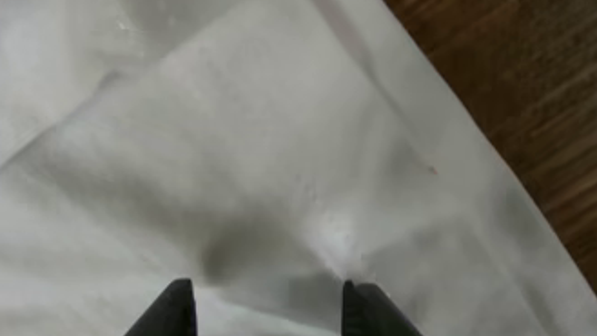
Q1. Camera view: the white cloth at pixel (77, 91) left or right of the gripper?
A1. Left.

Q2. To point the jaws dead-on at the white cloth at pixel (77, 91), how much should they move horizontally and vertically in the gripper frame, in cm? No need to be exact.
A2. Left by 4 cm, then up by 3 cm.

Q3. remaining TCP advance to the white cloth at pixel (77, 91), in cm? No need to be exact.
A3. Approx. 2 cm.

